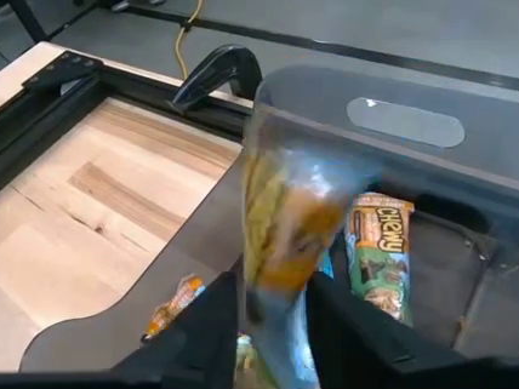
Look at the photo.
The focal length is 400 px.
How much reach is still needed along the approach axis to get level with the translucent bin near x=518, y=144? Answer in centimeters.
about 6.9 centimeters
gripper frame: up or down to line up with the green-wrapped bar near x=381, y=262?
down
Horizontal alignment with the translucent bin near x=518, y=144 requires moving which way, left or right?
right
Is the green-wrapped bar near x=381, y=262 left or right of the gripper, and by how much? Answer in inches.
2.4 inches right
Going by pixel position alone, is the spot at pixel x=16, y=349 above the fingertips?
no
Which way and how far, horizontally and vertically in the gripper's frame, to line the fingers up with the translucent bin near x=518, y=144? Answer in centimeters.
11.0 centimeters right, then 2.7 centimeters up
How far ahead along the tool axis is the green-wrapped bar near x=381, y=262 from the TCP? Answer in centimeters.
about 7.4 centimeters
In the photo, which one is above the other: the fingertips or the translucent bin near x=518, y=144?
the translucent bin near x=518, y=144
